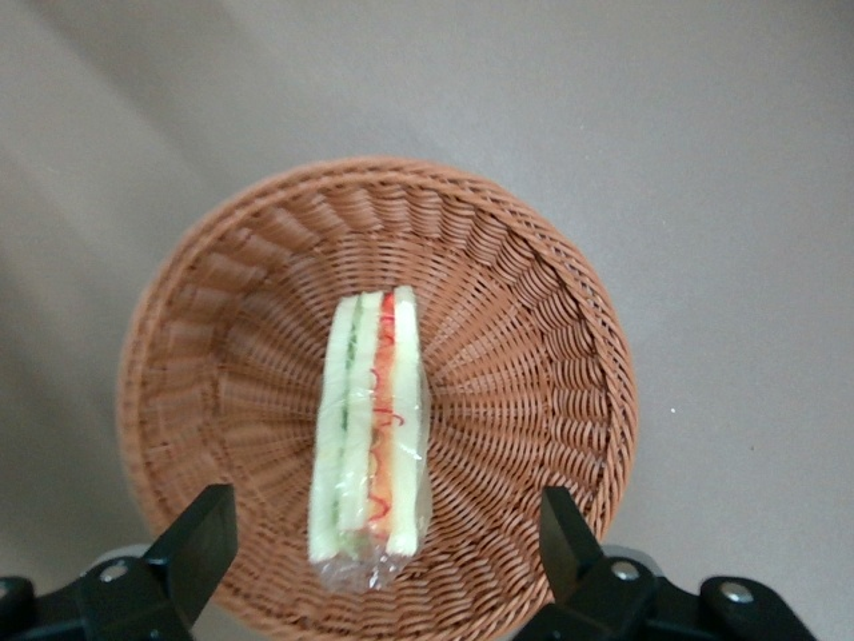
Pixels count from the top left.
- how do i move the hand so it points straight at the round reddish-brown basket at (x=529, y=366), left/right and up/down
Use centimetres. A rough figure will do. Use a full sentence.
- The offset is 8 cm to the right and 0 cm up.
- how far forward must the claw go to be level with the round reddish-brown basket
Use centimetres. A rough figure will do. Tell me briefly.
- 17 cm.
